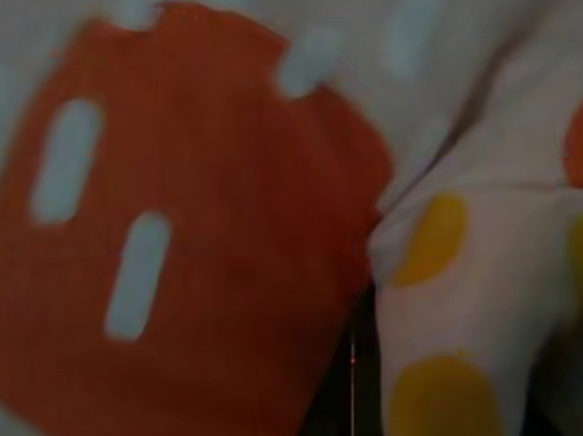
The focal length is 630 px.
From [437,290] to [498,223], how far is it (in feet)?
0.037

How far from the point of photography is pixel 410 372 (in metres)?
0.066

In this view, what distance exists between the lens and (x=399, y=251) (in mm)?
81

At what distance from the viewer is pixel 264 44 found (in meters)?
0.111

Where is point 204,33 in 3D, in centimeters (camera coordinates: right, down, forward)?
(-1.5, -3.2, 11.2)

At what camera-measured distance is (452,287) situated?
6.8cm

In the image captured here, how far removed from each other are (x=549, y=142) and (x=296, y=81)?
4.3cm

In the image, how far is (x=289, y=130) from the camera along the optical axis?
0.343 feet

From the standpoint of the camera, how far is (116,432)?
0.296 ft

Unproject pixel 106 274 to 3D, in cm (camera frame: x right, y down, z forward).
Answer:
(-2.7, 0.8, 9.5)

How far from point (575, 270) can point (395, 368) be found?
0.97 inches

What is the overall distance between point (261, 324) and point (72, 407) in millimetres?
28

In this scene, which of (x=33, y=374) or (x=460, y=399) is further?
(x=33, y=374)

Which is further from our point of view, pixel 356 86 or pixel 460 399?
pixel 356 86

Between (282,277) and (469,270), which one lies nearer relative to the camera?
(469,270)

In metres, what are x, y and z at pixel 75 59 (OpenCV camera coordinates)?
(-0.036, -0.027, 0.112)

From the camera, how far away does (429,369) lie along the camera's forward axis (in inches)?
2.55

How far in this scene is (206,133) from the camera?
10.3cm

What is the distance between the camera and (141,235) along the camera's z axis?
0.317 ft

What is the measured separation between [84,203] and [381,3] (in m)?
0.063
